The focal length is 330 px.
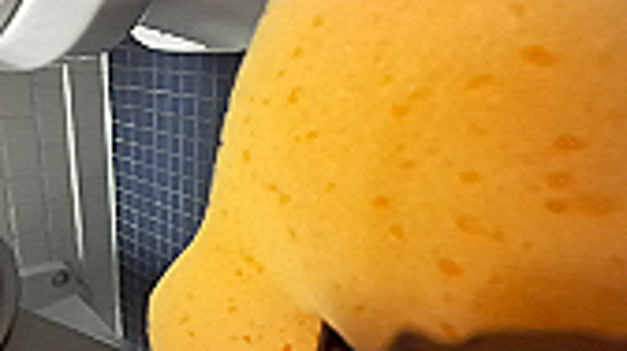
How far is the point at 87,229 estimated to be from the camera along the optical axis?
98.1 centimetres

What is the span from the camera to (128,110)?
0.886 meters

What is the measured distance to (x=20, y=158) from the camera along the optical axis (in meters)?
0.813

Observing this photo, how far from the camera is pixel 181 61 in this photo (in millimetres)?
756

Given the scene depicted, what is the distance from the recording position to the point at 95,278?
1.034m

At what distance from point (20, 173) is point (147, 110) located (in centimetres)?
35.4

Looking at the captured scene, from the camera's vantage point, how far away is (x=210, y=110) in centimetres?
73.9

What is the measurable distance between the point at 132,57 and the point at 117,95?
0.414ft

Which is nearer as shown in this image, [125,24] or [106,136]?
[125,24]

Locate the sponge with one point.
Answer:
[419, 158]

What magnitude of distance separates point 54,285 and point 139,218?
0.289m

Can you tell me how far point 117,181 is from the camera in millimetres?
984

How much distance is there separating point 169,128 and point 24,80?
0.362 meters

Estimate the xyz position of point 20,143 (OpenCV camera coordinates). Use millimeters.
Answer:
(-709, -87, 807)

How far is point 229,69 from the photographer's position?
0.693 meters

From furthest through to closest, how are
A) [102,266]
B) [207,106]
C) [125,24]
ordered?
[102,266], [207,106], [125,24]

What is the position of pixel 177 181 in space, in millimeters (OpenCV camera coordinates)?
(-329, 7, 842)

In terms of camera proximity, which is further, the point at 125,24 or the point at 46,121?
the point at 46,121
